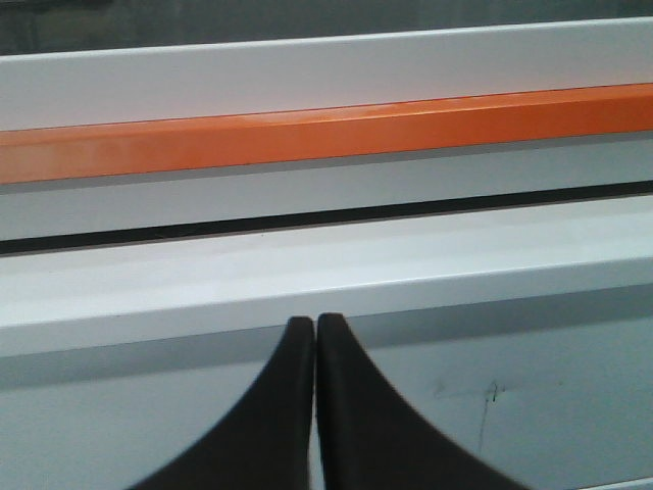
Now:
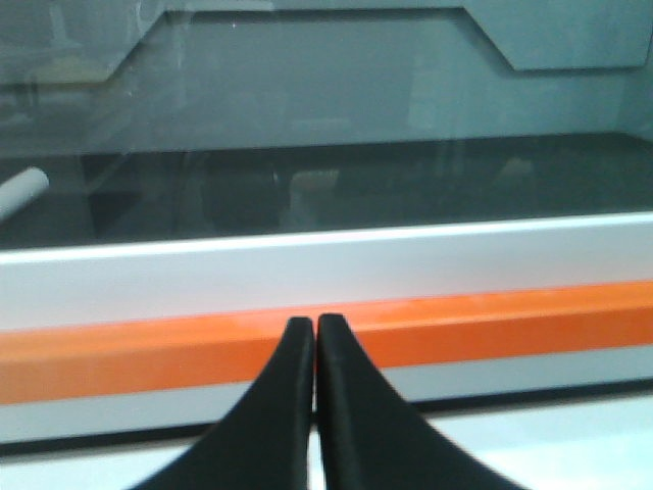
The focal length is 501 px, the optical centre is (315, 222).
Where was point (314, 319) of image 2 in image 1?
[310, 114]
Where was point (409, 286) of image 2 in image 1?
[392, 89]
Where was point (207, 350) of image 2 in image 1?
[219, 136]
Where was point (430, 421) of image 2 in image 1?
[412, 217]
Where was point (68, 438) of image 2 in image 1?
[103, 233]
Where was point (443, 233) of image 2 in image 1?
[421, 36]
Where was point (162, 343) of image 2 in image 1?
[181, 129]
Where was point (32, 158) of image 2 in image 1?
hidden
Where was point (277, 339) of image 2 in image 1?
[278, 126]
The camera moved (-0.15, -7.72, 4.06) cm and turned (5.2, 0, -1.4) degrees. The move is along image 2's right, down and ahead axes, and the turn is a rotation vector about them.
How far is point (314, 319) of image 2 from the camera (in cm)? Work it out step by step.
Same point in image 1: (310, 114)
Lens distortion: small
Corrected for the turn = (310, 114) rotated by (-5.2, 0, 1.4) degrees = (312, 161)
Parallax in y = 161 − 319 = -158 px
Pixels from centre = 161 − 222 = -61 px
Depth = (focal length × move down − pixels from centre × move ahead) ÷ parallax = (501 × (-7.72) − (-61) × 4.06) ÷ (-158) = (-3867.72 − (-247.66)) ÷ (-158) = -3620.06 ÷ (-158) = 22.9 cm
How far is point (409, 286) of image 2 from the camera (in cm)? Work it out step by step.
Same point in image 1: (392, 89)
Lens distortion: small
Corrected for the turn = (392, 89) rotated by (-5.2, 0, 1.4) degrees = (393, 139)
Parallax in y = 139 − 286 = -147 px
Pixels from centre = 139 − 222 = -83 px
Depth = (focal length × move down − pixels from centre × move ahead) ÷ parallax = (501 × (-7.72) − (-83) × 4.06) ÷ (-147) = (-3867.72 − (-336.98)) ÷ (-147) = -3530.74 ÷ (-147) = 24.0 cm
